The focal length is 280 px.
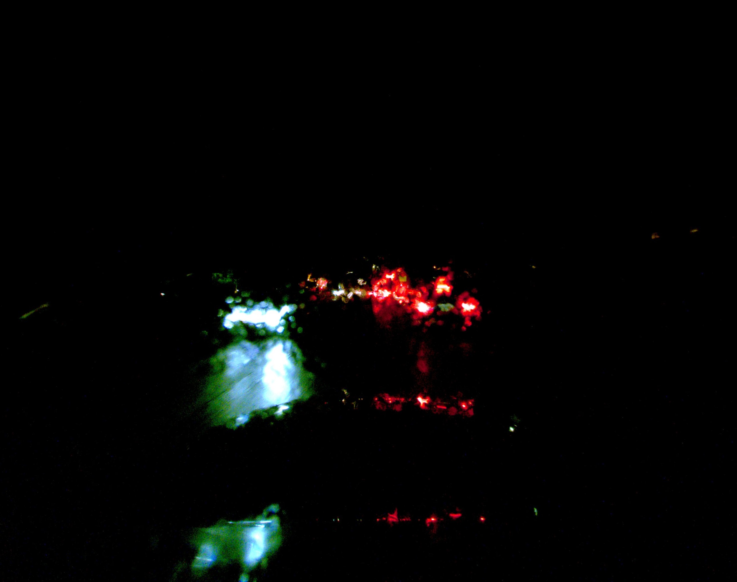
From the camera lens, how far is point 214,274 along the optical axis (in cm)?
4921

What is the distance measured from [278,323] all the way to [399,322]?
5266 millimetres

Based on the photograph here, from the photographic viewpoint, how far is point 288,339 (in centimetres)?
874

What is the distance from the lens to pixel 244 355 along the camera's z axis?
22.0 feet

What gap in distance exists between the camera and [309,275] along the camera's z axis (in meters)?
59.0

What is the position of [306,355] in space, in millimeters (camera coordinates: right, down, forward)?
(-1674, 1613, 6824)

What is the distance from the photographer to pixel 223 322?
13.6 metres

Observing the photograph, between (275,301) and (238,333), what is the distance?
2.94m

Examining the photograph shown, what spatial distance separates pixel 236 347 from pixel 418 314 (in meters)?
5.73

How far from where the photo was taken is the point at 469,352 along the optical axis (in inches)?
263

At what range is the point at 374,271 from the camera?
211ft

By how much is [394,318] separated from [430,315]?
5.37m

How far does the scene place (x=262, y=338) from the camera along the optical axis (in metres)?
10.4

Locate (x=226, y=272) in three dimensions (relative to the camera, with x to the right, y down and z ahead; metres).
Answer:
(-26.86, -2.95, 50.27)

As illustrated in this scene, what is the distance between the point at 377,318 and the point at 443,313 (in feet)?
19.0

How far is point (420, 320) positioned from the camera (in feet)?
30.7

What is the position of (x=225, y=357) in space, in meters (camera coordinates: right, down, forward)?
(-3.46, 1.57, 6.44)
